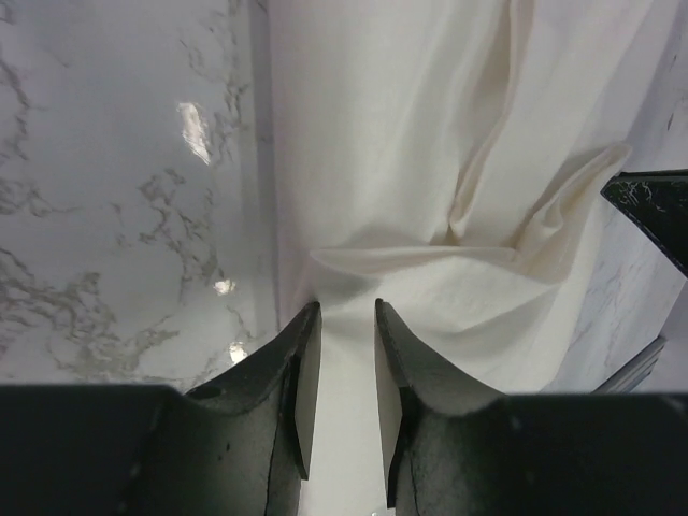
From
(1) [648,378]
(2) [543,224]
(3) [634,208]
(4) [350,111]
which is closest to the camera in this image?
(4) [350,111]

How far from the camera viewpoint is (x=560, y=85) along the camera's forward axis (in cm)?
18.9

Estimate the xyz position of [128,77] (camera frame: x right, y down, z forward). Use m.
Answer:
(-0.056, -0.046, 0.106)

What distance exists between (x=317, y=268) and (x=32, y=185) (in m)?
0.086

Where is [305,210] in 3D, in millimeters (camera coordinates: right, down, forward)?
(-16, -17, 147)

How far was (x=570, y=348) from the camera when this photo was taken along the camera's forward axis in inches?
16.08

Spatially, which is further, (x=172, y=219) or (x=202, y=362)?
(x=202, y=362)

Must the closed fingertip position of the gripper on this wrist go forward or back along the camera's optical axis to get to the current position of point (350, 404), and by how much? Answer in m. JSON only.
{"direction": "forward", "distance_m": 0.054}

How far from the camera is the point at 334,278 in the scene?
0.155 metres

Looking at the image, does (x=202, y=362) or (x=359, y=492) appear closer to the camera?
(x=202, y=362)

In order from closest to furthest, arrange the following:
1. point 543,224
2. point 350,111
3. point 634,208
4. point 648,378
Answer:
point 350,111 < point 543,224 < point 634,208 < point 648,378

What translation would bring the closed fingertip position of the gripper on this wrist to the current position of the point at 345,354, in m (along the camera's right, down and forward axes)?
(0.000, 0.022, 0.032)

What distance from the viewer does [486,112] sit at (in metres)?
0.176

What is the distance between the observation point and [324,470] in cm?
21.4

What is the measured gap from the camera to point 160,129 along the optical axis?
0.115 m

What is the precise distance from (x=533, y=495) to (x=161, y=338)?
138 millimetres

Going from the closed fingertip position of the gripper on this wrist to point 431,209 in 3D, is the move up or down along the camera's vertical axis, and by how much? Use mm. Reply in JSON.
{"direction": "up", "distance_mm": 40}

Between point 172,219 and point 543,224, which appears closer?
point 172,219

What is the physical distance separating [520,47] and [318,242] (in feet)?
0.371

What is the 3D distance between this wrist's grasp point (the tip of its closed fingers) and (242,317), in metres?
0.041

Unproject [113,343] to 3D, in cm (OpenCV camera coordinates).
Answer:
(-7.6, 2.7, 13.4)

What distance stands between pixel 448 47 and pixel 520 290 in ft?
0.448

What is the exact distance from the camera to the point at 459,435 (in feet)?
0.151

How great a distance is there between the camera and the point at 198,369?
0.159 meters

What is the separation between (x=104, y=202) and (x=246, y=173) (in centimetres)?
4.2

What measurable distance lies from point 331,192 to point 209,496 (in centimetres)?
11.4

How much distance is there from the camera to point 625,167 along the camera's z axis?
0.301 m
